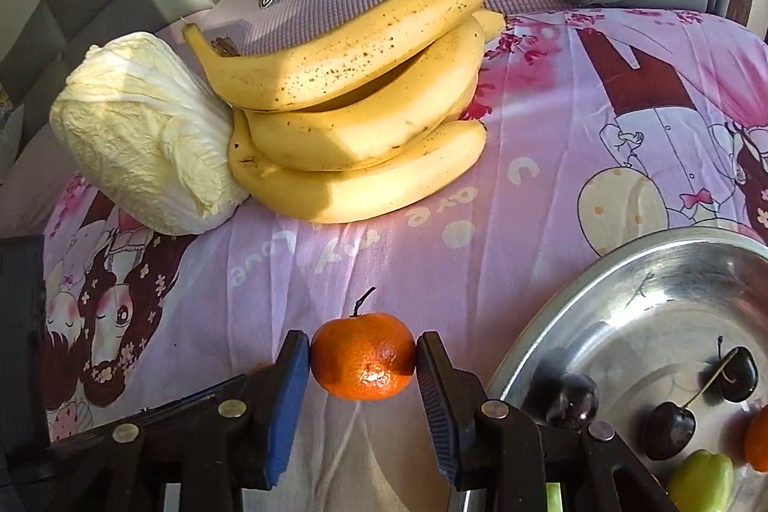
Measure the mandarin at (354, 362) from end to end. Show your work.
Actual size: about 3.4 cm
Endpoints: (323, 387), (405, 324)
Size in the image = sqrt((405 - 323)^2 + (387 - 324)^2) = 103 px
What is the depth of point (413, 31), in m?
0.171
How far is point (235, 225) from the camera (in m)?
0.272
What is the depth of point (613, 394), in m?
0.136
